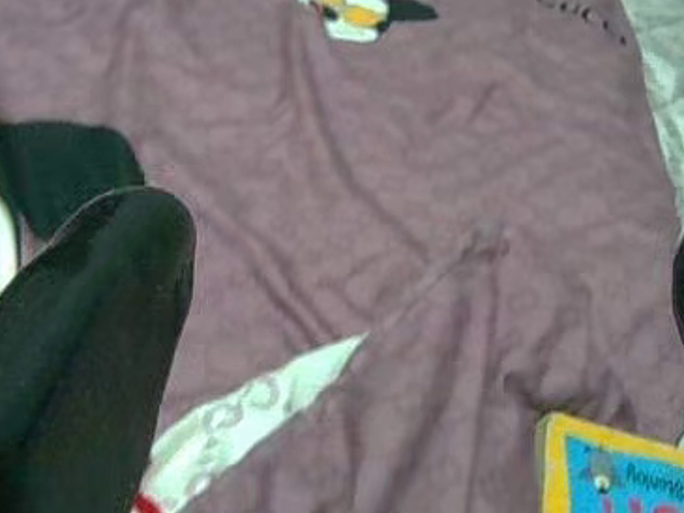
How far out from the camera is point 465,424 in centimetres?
33.7

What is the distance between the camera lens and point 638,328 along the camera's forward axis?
451mm

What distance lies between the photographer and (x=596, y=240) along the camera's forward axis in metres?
0.491

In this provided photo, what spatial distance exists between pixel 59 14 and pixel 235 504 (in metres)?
0.396

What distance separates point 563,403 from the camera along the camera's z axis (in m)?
0.379

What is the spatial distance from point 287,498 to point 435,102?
352 millimetres

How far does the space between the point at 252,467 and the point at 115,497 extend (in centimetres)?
23.1

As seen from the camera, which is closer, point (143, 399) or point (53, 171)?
point (143, 399)

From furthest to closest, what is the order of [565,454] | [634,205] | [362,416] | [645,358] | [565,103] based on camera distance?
[565,103] > [634,205] > [645,358] > [565,454] > [362,416]

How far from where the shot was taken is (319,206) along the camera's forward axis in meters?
0.469

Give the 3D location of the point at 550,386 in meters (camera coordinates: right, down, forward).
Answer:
(0.103, 0.064, 0.376)

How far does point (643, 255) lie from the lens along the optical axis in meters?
0.487

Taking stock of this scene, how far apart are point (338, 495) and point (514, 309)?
14.0 cm

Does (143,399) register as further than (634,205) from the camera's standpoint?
No

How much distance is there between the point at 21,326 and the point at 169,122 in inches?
17.43

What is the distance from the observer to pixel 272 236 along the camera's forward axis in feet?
1.463

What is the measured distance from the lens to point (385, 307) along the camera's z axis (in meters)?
0.431

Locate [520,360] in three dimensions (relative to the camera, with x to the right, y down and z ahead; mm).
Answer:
(88, 51, 376)

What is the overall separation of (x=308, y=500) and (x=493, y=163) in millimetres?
307

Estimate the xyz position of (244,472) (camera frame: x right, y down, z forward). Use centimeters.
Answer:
(-3.7, 8.2, 30.2)

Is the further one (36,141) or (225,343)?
(36,141)

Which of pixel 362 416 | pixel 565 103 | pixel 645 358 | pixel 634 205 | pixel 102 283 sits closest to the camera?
pixel 102 283

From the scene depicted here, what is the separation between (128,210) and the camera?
0.091 m
